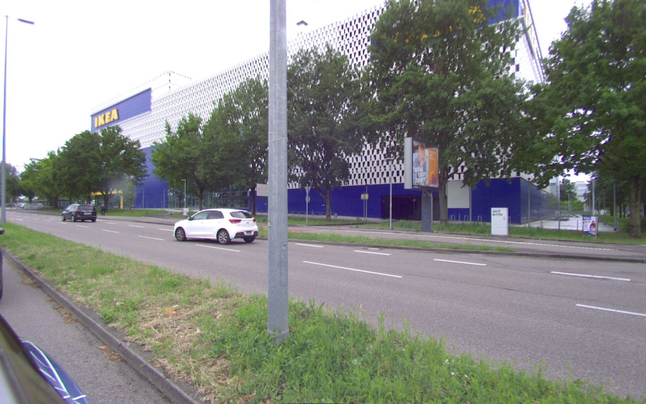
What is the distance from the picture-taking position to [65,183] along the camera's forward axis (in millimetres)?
61003

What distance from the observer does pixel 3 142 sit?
19.4 metres

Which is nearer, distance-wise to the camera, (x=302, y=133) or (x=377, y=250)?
(x=377, y=250)

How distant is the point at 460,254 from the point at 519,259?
6.16 feet

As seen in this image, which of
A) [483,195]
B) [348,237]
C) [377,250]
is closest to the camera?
[377,250]

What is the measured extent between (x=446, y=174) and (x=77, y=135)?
68.9m

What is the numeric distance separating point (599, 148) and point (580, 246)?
9.97 meters

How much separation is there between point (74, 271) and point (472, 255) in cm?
1108

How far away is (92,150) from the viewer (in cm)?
5717

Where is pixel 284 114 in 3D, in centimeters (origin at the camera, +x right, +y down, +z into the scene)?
(-31, -77, 309)

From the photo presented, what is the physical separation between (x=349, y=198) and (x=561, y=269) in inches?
1523

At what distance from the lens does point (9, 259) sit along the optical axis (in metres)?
8.57

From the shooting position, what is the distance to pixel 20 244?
10950 mm

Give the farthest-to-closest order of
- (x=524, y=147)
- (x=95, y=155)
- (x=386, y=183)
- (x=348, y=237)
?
1. (x=95, y=155)
2. (x=386, y=183)
3. (x=524, y=147)
4. (x=348, y=237)

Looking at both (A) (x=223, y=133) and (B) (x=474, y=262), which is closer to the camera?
(B) (x=474, y=262)

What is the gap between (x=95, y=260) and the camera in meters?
8.00

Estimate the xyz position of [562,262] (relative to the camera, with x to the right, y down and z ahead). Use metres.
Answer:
(7.47, 1.82, 10.25)

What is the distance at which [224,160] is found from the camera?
128 feet

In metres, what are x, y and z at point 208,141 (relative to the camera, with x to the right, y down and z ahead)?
(-12.26, -6.47, 37.53)

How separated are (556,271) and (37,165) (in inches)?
3784

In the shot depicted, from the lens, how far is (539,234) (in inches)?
675

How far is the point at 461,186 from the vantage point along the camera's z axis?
31.4 meters

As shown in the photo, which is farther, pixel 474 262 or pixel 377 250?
pixel 377 250
